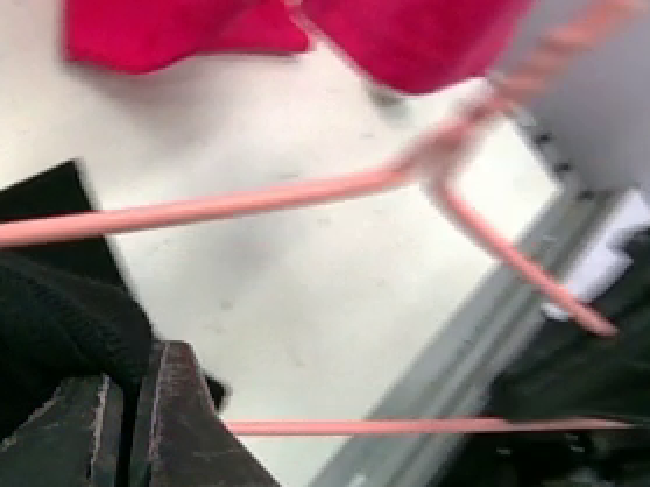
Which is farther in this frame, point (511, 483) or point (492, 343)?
point (492, 343)

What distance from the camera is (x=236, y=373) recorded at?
0.51 m

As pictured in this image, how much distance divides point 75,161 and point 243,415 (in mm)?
165

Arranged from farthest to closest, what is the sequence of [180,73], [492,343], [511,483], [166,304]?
[492,343] > [511,483] > [180,73] > [166,304]

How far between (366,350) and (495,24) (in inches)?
9.99

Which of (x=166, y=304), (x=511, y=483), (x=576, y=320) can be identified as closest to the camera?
(x=576, y=320)

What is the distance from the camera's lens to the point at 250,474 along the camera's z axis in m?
0.09

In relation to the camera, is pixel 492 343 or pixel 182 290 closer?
pixel 182 290

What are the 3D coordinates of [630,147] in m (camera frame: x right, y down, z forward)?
(0.247, -0.078, 0.799)

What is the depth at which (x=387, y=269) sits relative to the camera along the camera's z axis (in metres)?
0.61

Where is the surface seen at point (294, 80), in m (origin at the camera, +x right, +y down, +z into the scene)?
(-0.021, -0.108, 0.612)

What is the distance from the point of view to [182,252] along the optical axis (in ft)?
1.67

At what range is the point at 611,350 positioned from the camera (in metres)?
0.27

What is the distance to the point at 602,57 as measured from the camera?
0.77 meters

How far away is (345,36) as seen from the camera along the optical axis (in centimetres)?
38.8

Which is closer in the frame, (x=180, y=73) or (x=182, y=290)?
(x=182, y=290)

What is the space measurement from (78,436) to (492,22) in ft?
1.00

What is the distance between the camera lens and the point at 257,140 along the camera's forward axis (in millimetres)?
573

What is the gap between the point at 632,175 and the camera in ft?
2.66

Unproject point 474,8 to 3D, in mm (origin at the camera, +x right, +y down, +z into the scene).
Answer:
(55, -89, 361)

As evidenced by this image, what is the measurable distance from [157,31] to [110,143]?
0.222 ft

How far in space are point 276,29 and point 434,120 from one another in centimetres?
15.3

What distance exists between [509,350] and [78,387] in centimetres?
54.8
